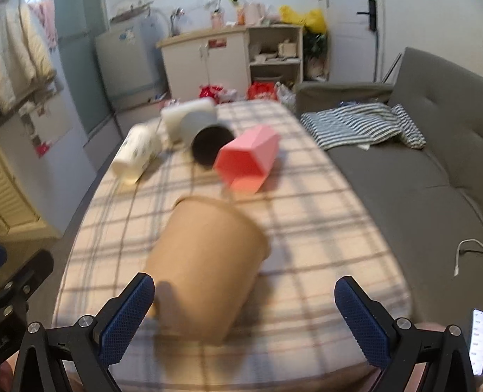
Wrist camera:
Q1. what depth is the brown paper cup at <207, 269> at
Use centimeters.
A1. That's 12.5 cm.

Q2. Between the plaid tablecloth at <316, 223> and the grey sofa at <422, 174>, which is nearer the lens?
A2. That would be the plaid tablecloth.

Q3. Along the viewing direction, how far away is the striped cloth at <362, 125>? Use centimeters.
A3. 75.9 cm or so.

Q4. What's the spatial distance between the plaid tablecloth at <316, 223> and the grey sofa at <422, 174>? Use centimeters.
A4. Approximately 66.9 cm.

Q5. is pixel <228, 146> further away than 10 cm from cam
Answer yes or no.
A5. Yes.

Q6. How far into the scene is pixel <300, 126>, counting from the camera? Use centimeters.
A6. It's about 40.9 cm away.

